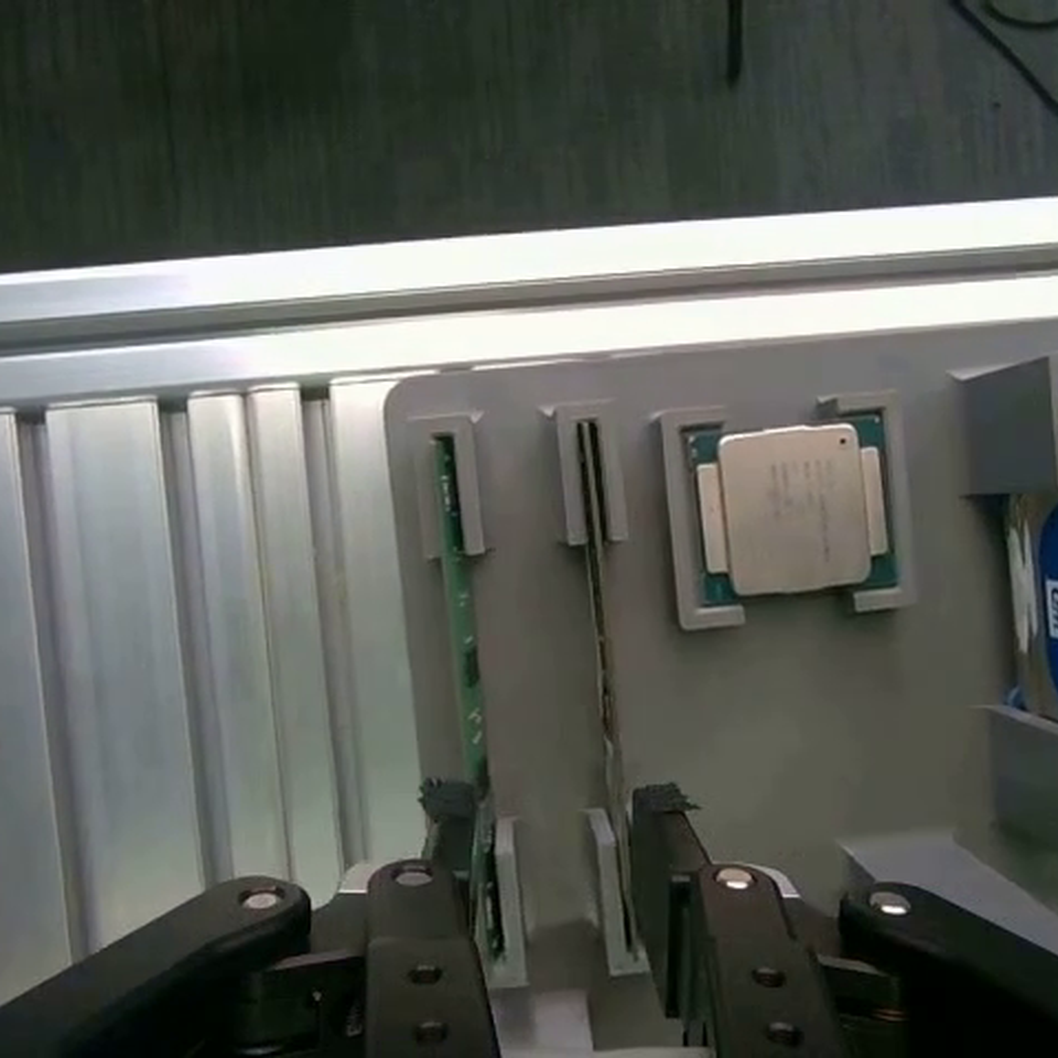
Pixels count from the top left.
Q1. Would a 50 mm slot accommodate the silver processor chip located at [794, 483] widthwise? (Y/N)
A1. Y

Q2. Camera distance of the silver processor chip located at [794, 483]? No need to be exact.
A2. 23 cm

